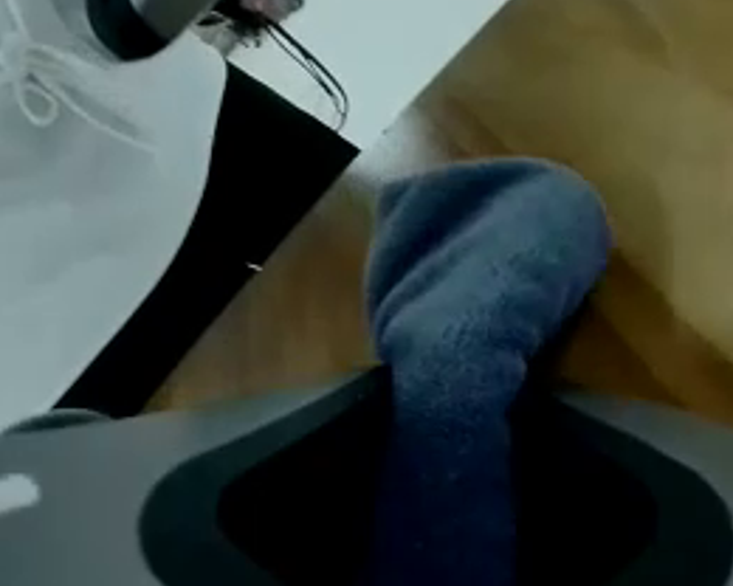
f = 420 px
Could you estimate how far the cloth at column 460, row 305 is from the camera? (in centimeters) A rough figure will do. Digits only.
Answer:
9
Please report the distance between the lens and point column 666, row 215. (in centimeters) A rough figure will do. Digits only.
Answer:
10
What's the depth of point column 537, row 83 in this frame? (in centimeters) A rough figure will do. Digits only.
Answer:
14
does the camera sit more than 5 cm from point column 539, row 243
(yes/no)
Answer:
yes
